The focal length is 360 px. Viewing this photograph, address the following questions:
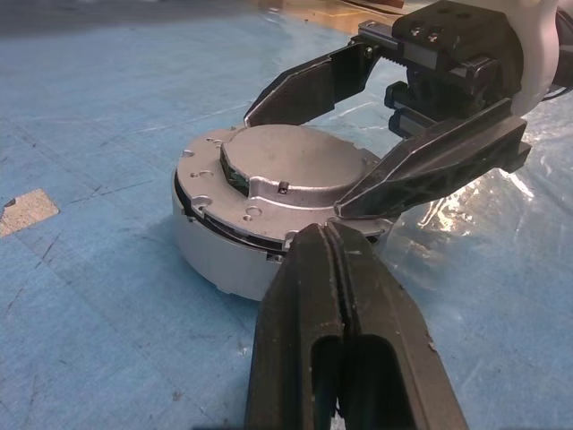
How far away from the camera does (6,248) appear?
0.471 feet

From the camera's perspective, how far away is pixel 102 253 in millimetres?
148

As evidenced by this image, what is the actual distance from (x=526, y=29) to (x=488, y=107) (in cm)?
3.1

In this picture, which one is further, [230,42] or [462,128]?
[230,42]

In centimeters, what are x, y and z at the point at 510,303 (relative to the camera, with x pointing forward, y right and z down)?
(15.8, 10.2, 4.0)

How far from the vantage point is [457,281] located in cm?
16.5

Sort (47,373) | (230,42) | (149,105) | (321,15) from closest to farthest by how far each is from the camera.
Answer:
(47,373), (149,105), (230,42), (321,15)

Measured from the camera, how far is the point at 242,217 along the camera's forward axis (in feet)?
0.382

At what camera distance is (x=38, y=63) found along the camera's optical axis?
31.6cm

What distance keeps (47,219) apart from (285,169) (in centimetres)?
11.6

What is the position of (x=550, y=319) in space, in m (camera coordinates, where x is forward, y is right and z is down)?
(0.154, 0.117, 0.046)

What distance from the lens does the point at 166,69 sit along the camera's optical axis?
343 mm

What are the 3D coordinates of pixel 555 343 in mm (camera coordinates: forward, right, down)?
(144, 111, 53)

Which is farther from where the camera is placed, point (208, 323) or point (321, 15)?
point (321, 15)

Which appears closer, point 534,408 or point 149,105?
point 534,408

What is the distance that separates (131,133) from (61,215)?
0.295 feet

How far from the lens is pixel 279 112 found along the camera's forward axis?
0.163 m

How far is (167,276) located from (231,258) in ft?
0.128

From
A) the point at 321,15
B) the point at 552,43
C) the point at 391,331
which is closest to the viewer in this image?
the point at 391,331

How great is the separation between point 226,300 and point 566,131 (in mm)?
405

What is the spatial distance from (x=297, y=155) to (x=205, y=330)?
2.88 inches

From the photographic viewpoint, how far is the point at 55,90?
273 mm

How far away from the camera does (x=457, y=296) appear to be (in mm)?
158
